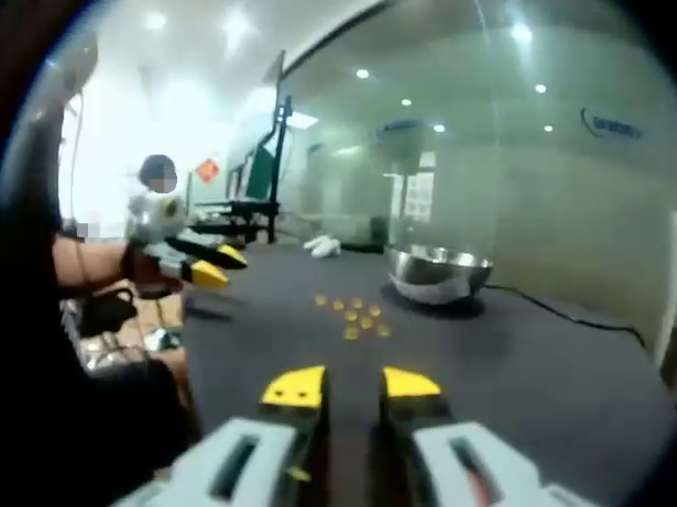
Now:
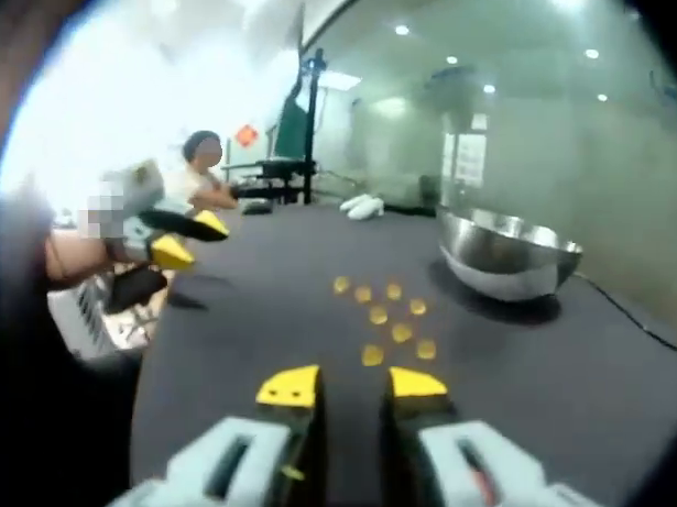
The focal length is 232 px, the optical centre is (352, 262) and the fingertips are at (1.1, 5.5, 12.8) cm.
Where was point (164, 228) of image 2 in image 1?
[193, 254]
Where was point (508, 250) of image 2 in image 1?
[436, 270]
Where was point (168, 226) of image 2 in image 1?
[195, 253]
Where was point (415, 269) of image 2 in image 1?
[371, 291]
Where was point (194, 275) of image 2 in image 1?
[208, 295]
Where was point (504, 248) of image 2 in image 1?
[434, 269]
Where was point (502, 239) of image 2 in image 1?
[433, 264]
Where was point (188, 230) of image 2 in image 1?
[212, 258]
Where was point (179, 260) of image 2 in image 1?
[218, 278]
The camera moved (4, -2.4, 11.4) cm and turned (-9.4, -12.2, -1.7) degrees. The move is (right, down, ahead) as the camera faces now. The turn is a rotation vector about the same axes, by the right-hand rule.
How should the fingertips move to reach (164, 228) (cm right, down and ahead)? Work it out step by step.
Match in image 1: (193, 254)
Lens distortion: too large to triangulate
Depth ≈ 20.0 cm
Right of the camera ≈ -21.8 cm
Down from the camera ≈ -4.0 cm
Offset = (right, down, depth) - fingertips = (-21.8, -4.0, 20.0) - (1.1, 5.5, 12.8) = (-22.9, -9.5, 7.2) cm
Is that point where the fingertips would close? no
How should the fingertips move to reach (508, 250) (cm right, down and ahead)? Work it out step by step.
Match in image 1: (436, 270)
Lens distortion: too large to triangulate
Depth ≈ 17.0 cm
Right of the camera ≈ 13.7 cm
Down from the camera ≈ -1.1 cm
Offset = (right, down, depth) - fingertips = (13.7, -1.1, 17.0) - (1.1, 5.5, 12.8) = (12.6, -6.6, 4.2) cm
Is that point where the fingertips would close? no
